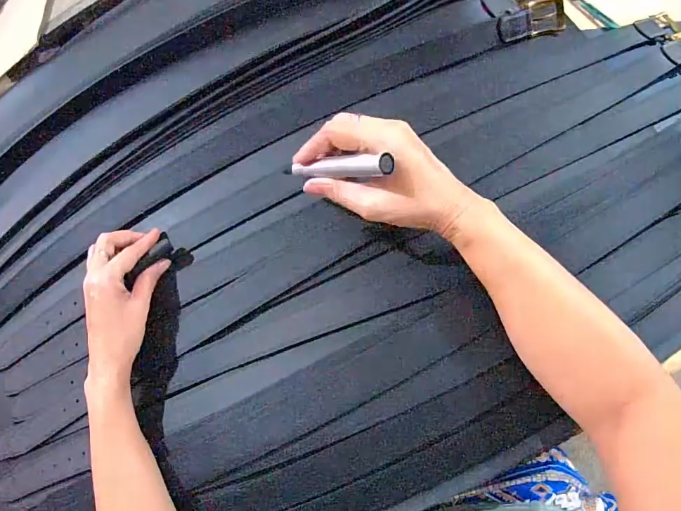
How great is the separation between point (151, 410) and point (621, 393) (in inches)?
14.94

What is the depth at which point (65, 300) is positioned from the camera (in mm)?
402

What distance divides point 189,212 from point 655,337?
466 mm

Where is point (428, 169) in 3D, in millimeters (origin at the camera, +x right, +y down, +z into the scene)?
(60, -60, 292)

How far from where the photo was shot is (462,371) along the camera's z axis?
0.31 m

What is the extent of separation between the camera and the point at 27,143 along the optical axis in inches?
18.11

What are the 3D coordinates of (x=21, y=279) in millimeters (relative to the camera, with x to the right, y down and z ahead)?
(-371, 21, 399)

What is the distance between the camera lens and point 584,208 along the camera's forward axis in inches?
13.52

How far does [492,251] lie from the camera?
291 mm

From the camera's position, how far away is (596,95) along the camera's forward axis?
39.5 cm

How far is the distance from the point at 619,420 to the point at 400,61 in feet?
1.29

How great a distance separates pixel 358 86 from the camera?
0.42 metres

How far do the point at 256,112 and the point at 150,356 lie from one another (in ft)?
0.84

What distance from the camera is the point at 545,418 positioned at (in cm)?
30.8

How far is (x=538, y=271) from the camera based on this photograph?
0.28 meters

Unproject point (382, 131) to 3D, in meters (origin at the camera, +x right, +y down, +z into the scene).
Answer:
(0.029, -0.088, 0.297)
